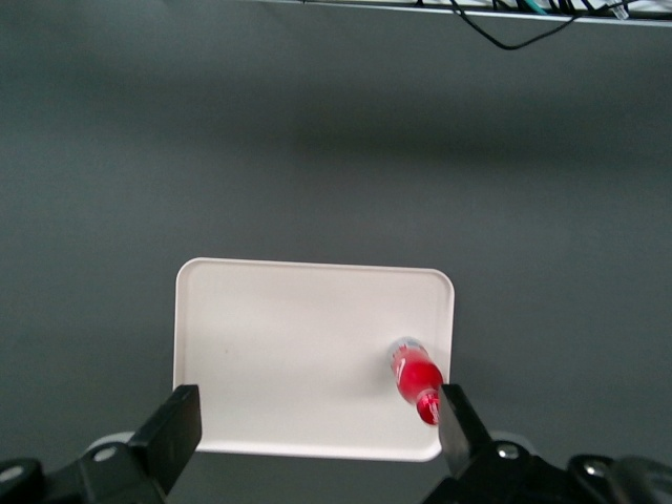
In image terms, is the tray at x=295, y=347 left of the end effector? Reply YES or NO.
YES
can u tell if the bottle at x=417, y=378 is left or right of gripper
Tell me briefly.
From what I can see, right.
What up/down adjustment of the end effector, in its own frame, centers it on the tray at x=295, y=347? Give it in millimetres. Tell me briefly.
Move 123 millimeters down.
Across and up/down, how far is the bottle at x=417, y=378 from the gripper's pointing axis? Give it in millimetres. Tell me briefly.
Shift 87 millimeters right and 109 millimeters down.
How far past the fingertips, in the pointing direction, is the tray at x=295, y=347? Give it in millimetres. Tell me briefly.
378 millimeters forward.
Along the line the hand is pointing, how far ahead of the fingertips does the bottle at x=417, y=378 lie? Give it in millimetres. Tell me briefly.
Roughly 248 millimeters.
